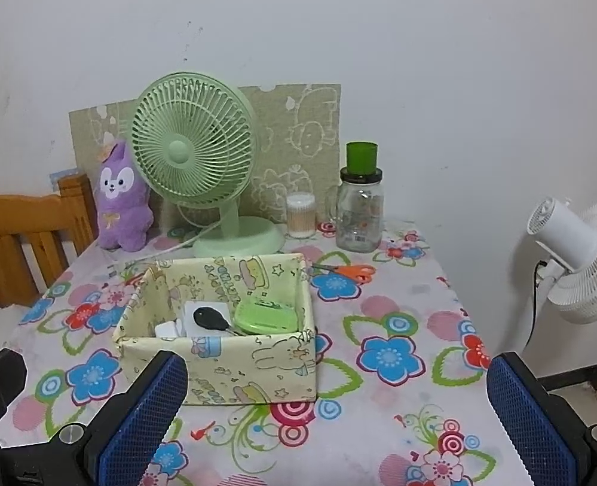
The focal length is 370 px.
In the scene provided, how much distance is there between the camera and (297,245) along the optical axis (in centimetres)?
68.4

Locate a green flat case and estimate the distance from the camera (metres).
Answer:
(264, 318), 0.400 metres

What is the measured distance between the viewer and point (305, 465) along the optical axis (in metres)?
0.294

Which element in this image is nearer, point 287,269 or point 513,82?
point 287,269

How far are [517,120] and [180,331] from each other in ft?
2.471

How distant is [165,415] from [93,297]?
557 millimetres

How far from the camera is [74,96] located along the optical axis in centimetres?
66.1

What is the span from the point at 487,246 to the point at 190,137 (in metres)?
0.694

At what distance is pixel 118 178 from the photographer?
0.666m

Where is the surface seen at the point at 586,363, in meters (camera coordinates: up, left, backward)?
(-0.460, -1.083, -1.026)

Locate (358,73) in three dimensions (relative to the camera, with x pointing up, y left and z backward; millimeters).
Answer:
(323, -108, -645)

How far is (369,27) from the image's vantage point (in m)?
0.600

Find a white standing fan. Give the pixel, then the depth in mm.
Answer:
[591, 255], 571 mm

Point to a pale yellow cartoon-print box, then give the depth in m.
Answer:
[244, 367], 0.327 m

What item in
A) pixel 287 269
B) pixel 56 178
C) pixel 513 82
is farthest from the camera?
pixel 56 178

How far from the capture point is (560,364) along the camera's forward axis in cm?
102.3

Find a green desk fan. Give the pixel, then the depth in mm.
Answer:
[192, 152], 497 mm

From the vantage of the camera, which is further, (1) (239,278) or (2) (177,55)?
(2) (177,55)

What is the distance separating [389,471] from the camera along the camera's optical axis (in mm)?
279

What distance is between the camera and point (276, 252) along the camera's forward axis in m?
0.661

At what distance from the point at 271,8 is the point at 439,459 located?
736 mm
